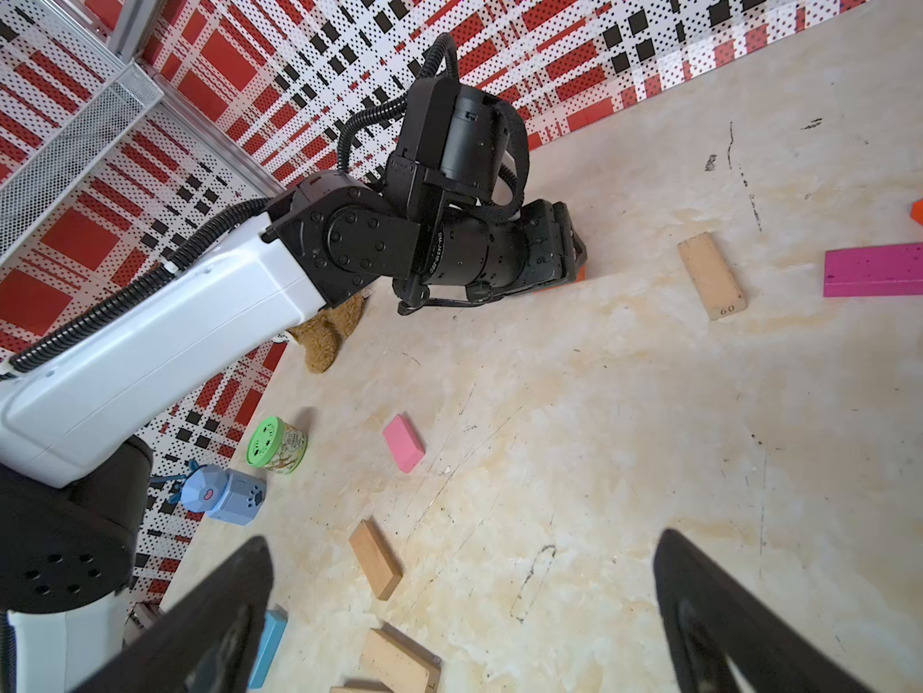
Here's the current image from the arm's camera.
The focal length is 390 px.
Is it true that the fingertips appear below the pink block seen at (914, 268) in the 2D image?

yes

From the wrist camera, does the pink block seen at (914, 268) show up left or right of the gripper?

right

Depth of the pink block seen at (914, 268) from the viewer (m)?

about 0.239m

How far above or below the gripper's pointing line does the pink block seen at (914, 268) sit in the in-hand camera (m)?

0.018m up

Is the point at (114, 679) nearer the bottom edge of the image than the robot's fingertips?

yes

